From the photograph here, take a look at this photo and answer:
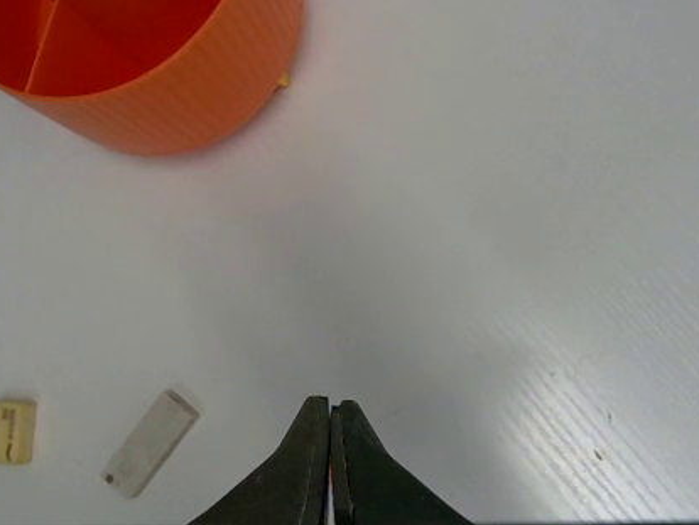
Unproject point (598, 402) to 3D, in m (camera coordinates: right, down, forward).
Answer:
(0.111, 0.062, 0.291)

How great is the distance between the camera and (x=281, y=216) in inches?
13.26

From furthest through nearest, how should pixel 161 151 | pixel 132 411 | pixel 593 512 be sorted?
pixel 132 411 > pixel 161 151 > pixel 593 512

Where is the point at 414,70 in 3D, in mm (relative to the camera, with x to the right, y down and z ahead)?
(32, -94, 337)

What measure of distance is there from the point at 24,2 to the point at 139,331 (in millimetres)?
165

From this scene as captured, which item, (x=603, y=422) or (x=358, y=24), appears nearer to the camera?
(x=603, y=422)

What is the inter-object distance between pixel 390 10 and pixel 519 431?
0.216 m

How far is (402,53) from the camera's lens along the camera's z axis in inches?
13.38

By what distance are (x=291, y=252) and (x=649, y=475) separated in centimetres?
19.3

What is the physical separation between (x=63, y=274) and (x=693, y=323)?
1.024 ft

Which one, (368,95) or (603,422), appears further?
(368,95)

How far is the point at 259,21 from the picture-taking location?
275 mm

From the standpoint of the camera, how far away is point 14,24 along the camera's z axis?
31.2 cm

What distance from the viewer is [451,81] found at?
13.07 inches

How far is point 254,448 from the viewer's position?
1.042 feet

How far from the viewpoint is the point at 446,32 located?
0.337 meters

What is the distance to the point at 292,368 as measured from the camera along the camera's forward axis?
0.321 metres

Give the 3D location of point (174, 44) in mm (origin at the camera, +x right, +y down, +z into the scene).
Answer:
(-81, -100, 313)

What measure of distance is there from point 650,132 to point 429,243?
0.112 meters

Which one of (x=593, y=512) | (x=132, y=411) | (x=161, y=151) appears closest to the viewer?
(x=593, y=512)

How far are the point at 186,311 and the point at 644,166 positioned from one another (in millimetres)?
230

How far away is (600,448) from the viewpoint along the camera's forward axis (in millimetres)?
288

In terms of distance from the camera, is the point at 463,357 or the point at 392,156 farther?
the point at 392,156
